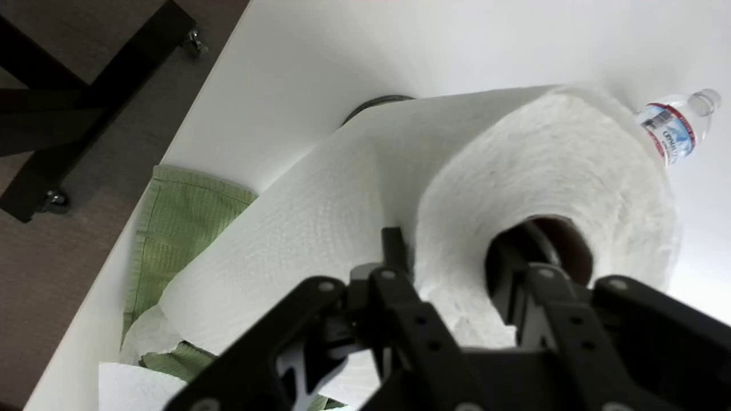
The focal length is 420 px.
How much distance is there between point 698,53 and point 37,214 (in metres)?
1.46

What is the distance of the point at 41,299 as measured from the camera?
1202mm

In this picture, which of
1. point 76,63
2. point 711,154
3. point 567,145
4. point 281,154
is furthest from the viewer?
point 76,63

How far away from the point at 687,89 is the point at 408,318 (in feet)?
1.89

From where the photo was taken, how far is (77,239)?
117.8cm

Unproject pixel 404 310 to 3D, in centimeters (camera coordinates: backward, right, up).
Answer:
(-10.1, 0.8, -2.4)

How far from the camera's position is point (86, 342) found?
430mm

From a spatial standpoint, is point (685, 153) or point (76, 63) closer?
point (685, 153)

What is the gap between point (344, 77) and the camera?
42.1cm

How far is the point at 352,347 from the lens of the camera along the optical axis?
0.399 ft

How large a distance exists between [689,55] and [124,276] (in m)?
0.67

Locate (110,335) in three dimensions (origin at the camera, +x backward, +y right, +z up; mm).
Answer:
(-432, -267, -131)

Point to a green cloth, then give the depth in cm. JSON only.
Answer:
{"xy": [189, 211], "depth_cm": 41.3}

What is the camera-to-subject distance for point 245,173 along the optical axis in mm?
423

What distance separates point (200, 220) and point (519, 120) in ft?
1.16

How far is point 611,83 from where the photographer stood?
1.582 feet

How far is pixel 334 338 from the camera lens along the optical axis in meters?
0.12

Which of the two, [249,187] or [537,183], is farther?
[249,187]
